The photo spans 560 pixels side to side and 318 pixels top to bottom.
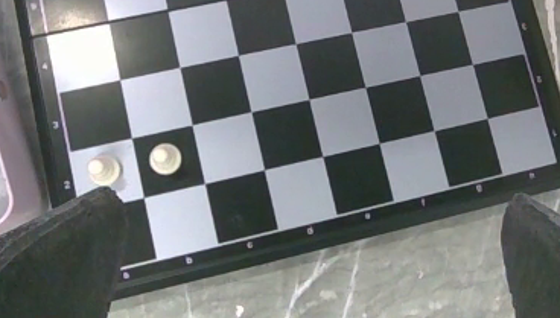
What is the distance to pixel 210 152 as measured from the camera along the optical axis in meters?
0.350

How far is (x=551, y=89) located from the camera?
0.362 m

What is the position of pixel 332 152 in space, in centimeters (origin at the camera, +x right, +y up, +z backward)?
(2.9, 0.4, -35.2)

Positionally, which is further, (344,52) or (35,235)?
(344,52)

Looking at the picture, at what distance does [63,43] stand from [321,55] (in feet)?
0.449

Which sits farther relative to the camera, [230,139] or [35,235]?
[230,139]

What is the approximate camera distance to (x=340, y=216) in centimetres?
34.9

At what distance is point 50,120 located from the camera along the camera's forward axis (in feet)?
1.148

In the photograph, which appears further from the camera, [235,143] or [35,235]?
[235,143]

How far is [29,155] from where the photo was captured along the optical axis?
35.4 centimetres

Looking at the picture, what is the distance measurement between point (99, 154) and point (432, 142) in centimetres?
17.7

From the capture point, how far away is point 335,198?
0.350 meters

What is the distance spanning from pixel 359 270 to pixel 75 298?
0.253 metres

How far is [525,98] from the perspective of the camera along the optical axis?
360mm

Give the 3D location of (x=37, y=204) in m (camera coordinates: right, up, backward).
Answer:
(-0.120, -0.022, -0.341)

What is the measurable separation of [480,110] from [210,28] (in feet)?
0.509

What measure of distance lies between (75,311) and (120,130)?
0.760 feet

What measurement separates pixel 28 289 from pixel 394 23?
29.0 centimetres

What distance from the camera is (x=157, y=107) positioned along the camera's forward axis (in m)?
0.352

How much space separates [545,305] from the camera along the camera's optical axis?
0.378 feet

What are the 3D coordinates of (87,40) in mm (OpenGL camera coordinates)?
(-101, 63, -354)
